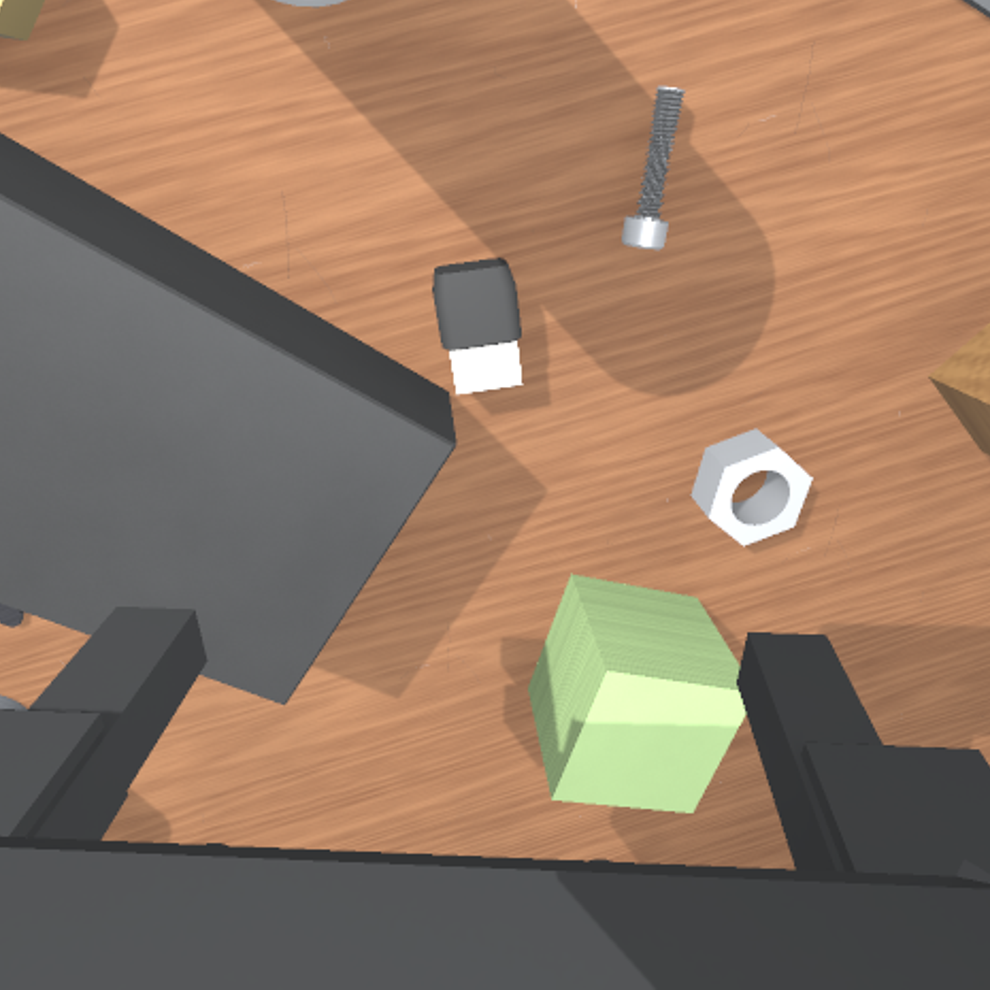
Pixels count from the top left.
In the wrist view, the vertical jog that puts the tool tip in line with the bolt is 0.064 m up.
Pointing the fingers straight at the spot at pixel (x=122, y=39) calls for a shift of 0.091 m to the left and 0.095 m up.
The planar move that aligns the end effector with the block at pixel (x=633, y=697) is 0.039 m to the right and 0.079 m down.
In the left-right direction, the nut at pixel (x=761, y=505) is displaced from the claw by 0.087 m to the right.
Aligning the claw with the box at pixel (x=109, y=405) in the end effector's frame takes 0.088 m to the left and 0.020 m up.
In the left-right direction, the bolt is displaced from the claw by 0.041 m to the right.
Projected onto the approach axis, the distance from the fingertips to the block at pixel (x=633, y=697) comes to 0.066 m.
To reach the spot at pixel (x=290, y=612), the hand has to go left.
